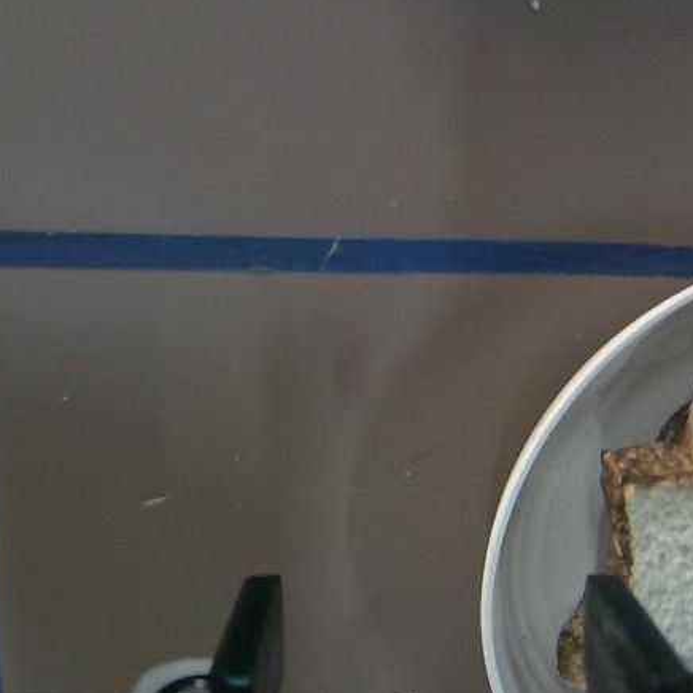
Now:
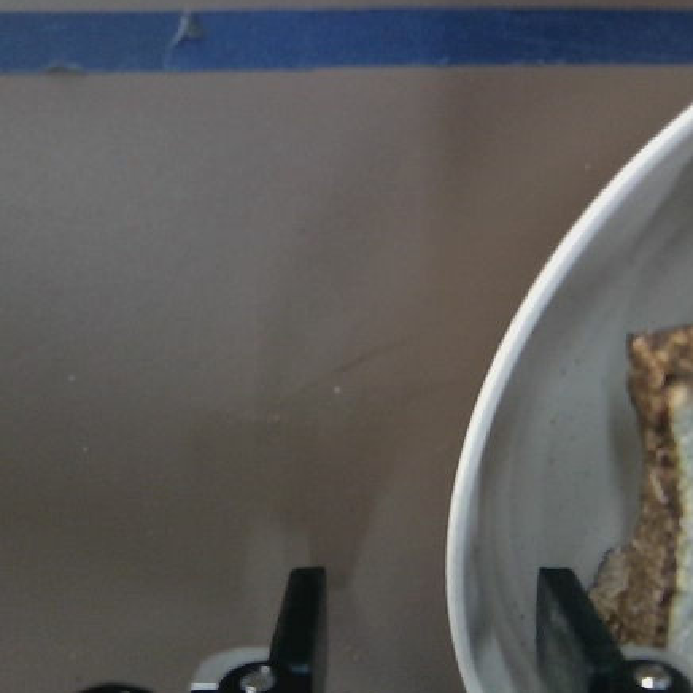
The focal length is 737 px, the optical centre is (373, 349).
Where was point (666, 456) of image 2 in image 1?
[623, 527]
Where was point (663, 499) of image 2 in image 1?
[621, 554]
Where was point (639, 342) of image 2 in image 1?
[608, 455]
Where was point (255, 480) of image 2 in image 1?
[347, 534]
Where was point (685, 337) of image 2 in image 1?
[636, 454]
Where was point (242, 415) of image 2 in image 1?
[343, 489]
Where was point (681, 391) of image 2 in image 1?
[631, 487]
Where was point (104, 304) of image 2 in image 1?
[263, 413]
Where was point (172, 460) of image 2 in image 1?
[294, 517]
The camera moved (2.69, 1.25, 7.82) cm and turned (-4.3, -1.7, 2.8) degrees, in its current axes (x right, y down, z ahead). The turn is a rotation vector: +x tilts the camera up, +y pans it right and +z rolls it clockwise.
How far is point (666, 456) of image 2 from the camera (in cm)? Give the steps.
Match in image 1: (623, 527)
Lens distortion: small
Without the rotation = (623, 527) rotated by (4.3, 1.7, -2.8) degrees = (651, 458)
Parallax in x = 651 - 666 = -15 px
Pixels from centre = 651 - 373 = 278 px
Depth = (focal length · move right - pixels from centre · move ahead) / parallax = (737 · 2.69 - 278 · 7.82) / (-15) = (1982.53 - 2173.96) / (-15) = -191.43 / (-15) = 12.8 cm
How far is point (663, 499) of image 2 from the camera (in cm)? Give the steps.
Match in image 1: (621, 554)
Lens distortion: small
Without the rotation = (621, 554) rotated by (4.3, 1.7, -2.8) degrees = (649, 485)
Parallax in x = 649 - 663 = -14 px
Pixels from centre = 649 - 373 = 276 px
Depth = (focal length · move right - pixels from centre · move ahead) / parallax = (737 · 2.69 - 276 · 7.82) / (-14) = (1982.53 - 2158.32) / (-14) = -175.79 / (-14) = 12.6 cm
